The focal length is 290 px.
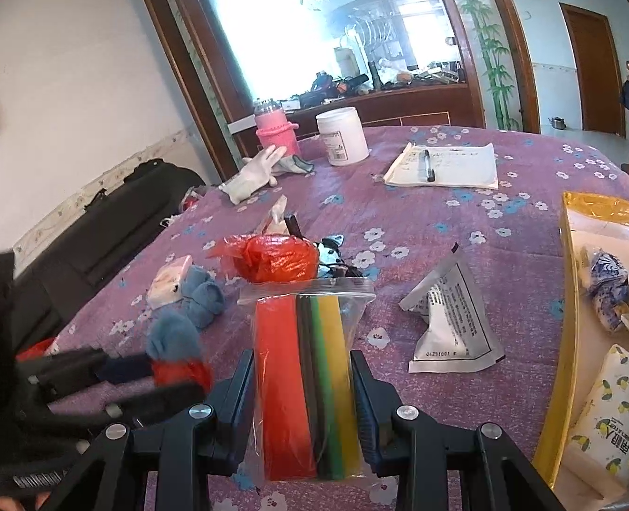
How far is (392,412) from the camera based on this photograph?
7.5 centimetres

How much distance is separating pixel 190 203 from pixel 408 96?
1082 millimetres

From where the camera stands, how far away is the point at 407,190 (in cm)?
38.0

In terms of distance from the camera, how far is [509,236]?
24.1 cm

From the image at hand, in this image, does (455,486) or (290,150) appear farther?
(290,150)

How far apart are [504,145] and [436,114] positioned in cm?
67.8

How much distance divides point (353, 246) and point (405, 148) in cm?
33.7

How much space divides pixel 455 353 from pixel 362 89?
4.178 feet

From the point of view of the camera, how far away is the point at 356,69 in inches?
45.50

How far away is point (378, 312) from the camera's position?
0.706 ft

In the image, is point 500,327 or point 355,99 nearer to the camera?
point 500,327

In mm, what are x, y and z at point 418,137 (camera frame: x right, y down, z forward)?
(224, -257, 559)

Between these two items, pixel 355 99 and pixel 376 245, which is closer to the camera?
pixel 376 245

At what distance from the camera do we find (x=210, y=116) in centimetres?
156.3

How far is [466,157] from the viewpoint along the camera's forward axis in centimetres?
42.5

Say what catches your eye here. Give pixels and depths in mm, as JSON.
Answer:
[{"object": "purple flowered tablecloth", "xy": [469, 235], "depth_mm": 260}]

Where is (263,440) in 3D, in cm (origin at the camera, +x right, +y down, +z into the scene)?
(-1.8, 6.8, 9.0)

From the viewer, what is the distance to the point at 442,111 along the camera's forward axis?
3.198 ft
